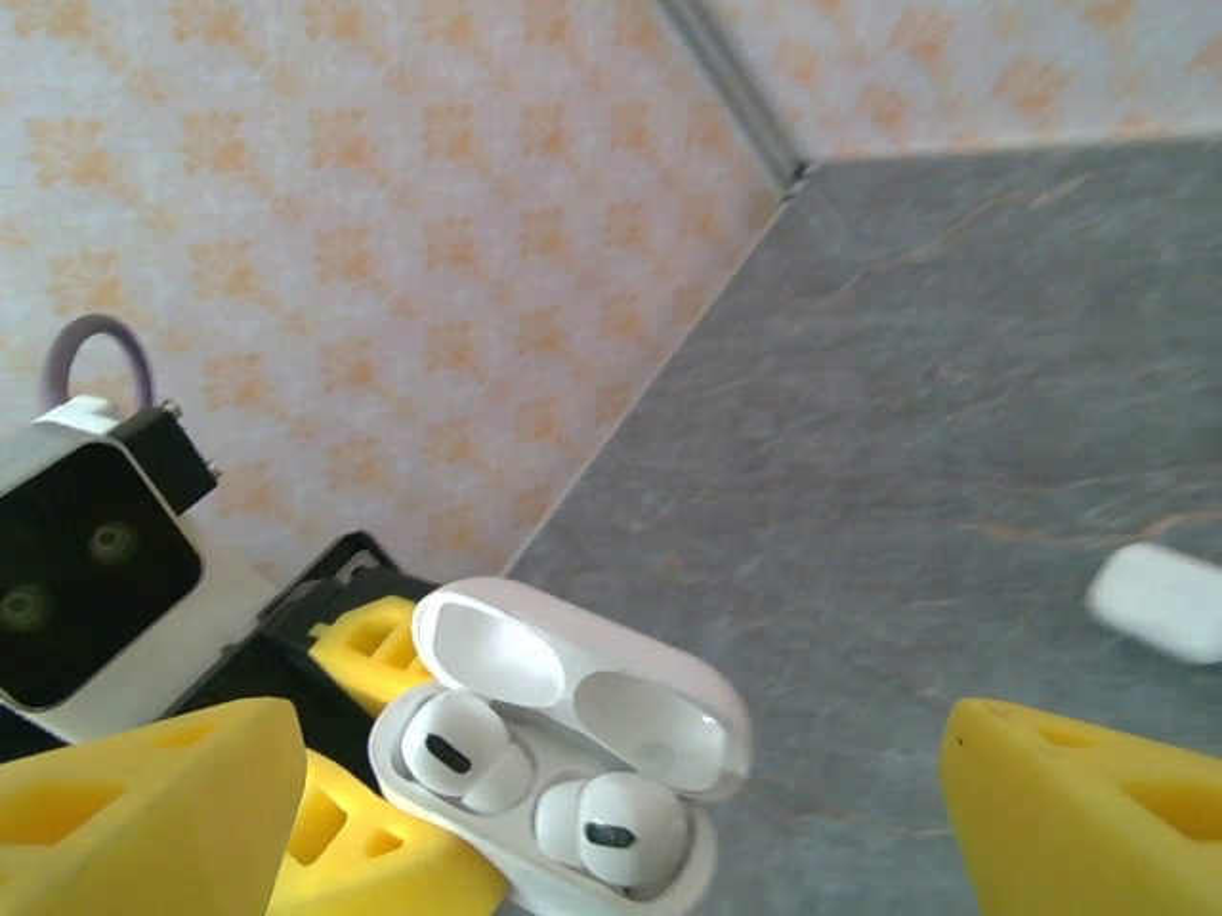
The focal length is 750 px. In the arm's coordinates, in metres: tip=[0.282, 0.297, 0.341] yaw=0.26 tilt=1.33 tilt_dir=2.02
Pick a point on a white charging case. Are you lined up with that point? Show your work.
White charging case: at (556, 766)
Where the gripper would land if it went straight down: (744, 803)
Gap right in the picture ≈ -0.028 m
Gap up in the picture ≈ 0.009 m
Picture right, in the arm's axes = (cos(yaw), sin(yaw)) = (cos(0.26), sin(0.26)) = (0.966, 0.257)
Picture up, in the arm's axes = (-sin(yaw), cos(yaw)) = (-0.257, 0.966)
Move = gap right × picture right + gap up × picture up = -0.028 × (0.966, 0.257) + 0.009 × (-0.257, 0.966) = (-0.029, 0.001) m
Target = tip + move = (0.282, 0.297) + (-0.029, 0.001) = (0.253, 0.298) m
Length of the move = √((-0.029)² + 0.001²) = 0.029 m
Lined up (within 0.02 m)? 0.029 ≥ 0.02, so no
